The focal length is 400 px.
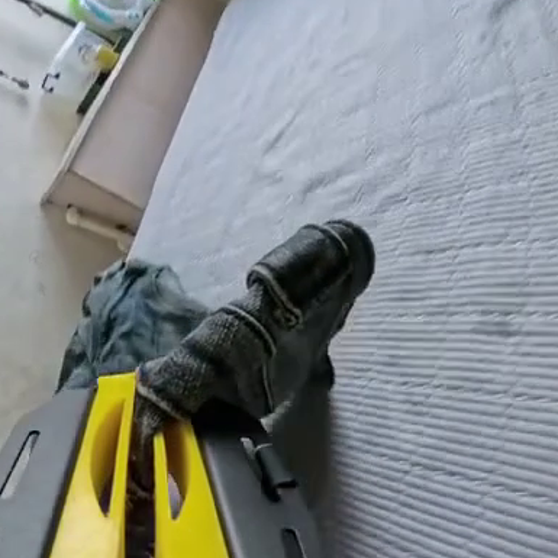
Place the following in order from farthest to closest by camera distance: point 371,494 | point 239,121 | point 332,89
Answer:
point 239,121, point 332,89, point 371,494

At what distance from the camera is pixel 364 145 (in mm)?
601

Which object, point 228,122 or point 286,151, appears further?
point 228,122

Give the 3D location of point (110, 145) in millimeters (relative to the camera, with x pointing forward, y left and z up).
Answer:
(1323, 554, 488)

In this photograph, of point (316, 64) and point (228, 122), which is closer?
point (316, 64)

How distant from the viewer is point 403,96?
0.587 metres

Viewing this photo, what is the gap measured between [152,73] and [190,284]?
1.090 meters

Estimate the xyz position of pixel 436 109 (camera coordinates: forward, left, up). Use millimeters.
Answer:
(527, -219, 228)

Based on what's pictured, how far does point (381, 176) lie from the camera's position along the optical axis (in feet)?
1.800

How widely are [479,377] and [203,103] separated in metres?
1.131

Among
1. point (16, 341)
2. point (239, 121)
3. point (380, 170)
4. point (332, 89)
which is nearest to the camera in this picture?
point (380, 170)

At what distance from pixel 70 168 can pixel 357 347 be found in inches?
46.57

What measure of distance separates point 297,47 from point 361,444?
87.7cm

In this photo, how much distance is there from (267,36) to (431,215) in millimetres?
881

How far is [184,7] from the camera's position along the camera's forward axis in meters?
1.588

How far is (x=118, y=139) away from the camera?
1.340 metres

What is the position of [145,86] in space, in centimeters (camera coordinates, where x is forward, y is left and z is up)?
(142.6, 45.1, 74.7)

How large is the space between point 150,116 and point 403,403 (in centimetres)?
138.9

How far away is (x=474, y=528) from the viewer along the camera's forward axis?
0.890 ft

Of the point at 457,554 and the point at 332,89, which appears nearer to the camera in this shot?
the point at 457,554

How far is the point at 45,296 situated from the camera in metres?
1.356

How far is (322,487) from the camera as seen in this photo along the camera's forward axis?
0.381 m

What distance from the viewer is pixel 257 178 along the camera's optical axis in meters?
0.777
